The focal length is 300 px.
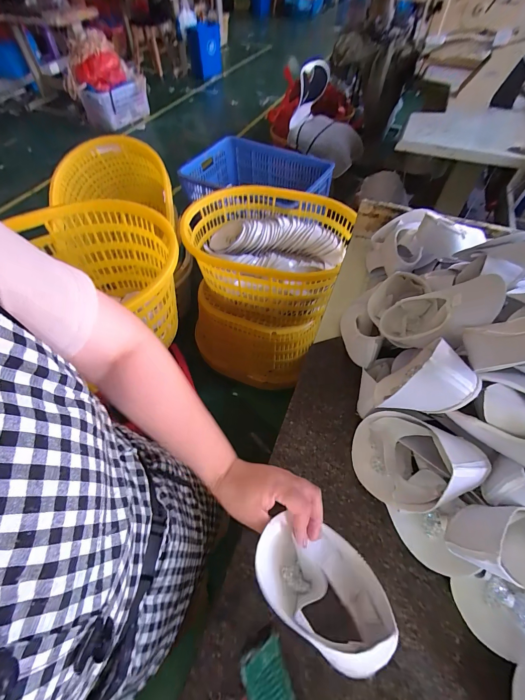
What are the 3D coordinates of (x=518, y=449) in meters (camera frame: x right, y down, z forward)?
(0.272, 0.106, 0.321)

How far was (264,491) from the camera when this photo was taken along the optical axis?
33.9 cm

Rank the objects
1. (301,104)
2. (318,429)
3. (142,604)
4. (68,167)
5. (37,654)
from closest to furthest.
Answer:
(37,654)
(142,604)
(318,429)
(68,167)
(301,104)

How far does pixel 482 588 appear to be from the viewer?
1.199 ft

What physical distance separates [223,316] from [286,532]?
0.934 m

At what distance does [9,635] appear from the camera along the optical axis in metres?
0.137

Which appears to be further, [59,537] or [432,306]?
[432,306]

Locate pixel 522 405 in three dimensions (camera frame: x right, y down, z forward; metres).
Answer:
(0.278, 0.060, 0.324)

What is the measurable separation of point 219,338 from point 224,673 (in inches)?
40.07

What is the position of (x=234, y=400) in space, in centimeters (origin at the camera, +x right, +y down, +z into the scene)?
(-13.2, 23.7, 141.1)

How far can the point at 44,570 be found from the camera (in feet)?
0.503

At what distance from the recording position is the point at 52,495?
0.534 feet

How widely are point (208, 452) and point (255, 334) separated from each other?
0.842 m

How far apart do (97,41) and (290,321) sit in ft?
7.729

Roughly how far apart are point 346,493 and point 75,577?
1.187ft

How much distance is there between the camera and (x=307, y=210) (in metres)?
1.178

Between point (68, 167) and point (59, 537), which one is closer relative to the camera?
point (59, 537)

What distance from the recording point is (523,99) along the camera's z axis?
1178 millimetres

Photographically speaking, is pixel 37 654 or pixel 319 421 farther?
pixel 319 421

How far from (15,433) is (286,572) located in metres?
0.288

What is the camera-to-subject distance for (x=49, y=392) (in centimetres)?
18.6

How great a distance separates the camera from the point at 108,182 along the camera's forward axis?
132.5 cm

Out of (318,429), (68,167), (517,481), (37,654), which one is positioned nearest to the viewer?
(37,654)
